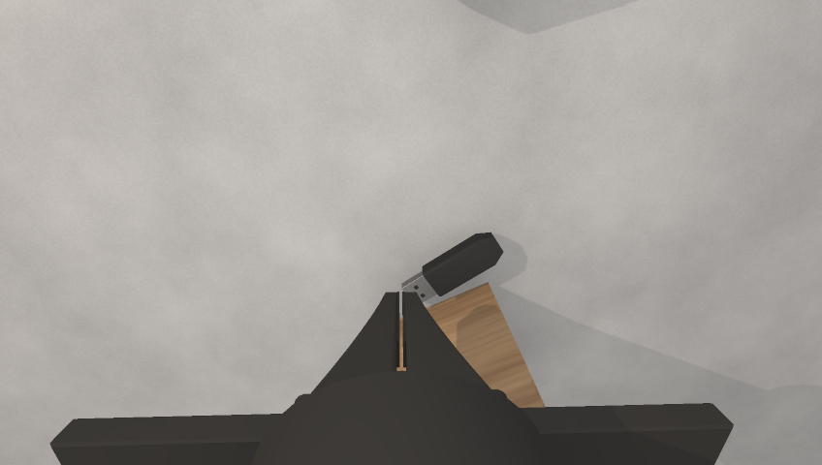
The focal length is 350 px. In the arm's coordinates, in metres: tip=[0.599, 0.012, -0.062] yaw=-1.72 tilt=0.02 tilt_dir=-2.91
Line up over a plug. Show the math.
Plug: pixel (455, 266)
Where the gripper would land: (399, 258)
Offset right in the image: about 0.024 m
Offset up in the image: about 0.001 m
Image right, in the arm's axes = (cos(yaw), sin(yaw)) = (cos(-1.72), sin(-1.72)) = (-0.149, -0.989)
Image up, in the arm's axes = (-sin(yaw), cos(yaw)) = (0.989, -0.149)
Move = offset right * image right + offset up * image up = 0.024 * (-0.149, -0.989) + 0.001 * (0.989, -0.149) = (-0.003, -0.024) m
Target = tip + move = (0.599, 0.012) + (-0.003, -0.024) = (0.596, -0.012) m
Length of the move = sqrt((-0.003)^2 + (-0.024)^2) = 0.024 m
Lined up before the move (within 0.02 m)? 0.024 >= 0.02, so no
